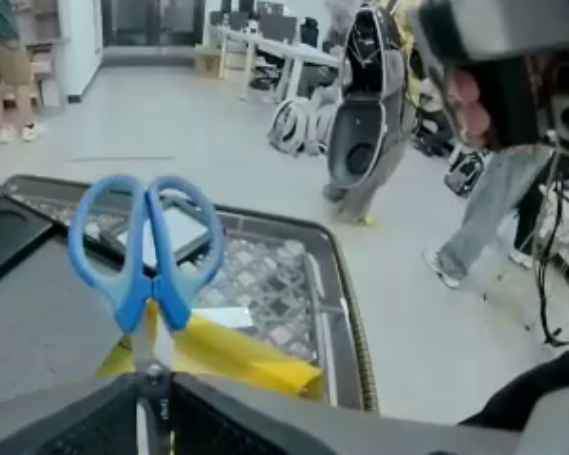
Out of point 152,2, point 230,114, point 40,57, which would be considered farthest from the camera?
point 152,2

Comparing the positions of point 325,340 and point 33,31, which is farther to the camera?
point 33,31

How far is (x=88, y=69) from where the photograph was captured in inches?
106.74

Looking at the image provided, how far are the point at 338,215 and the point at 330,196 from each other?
15.8cm

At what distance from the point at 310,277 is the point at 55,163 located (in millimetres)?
1887

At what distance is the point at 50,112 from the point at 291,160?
2312 mm

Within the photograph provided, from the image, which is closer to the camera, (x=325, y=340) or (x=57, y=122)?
(x=325, y=340)

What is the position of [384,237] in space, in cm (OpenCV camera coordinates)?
(60.8, 6.1, 187.1)

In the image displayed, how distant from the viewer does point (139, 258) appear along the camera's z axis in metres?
0.109

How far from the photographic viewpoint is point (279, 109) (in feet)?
7.580

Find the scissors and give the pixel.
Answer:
[146,249]

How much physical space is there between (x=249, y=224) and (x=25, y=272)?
1.126ft

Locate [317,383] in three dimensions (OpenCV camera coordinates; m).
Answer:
(0.040, 0.148, 0.272)

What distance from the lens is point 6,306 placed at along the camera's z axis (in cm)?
16.7

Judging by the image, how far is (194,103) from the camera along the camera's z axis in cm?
290.9

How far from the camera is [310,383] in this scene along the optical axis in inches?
10.50

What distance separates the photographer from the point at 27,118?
155.7cm

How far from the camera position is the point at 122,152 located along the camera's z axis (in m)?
1.770
